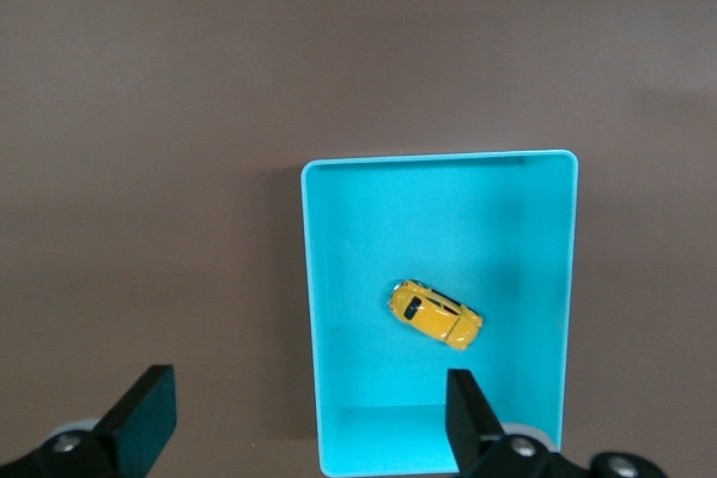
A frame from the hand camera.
- Distance the end effector must still advance to draw even with the yellow beetle car at [439, 316] in mm? Digits only.
= 326
- Specify the displacement of the fingertips to the turquoise bin at [477, 225], resolved along the gripper's left-right, up-down and forward-back axes. Measure in mm. Digits only. Count right and up and forward as positive.
= (+160, +2, +350)
- How far across, left or right, is the yellow beetle car at [439, 316] from the jaws in mm? Digits only. Use signs: + is right.
= +116
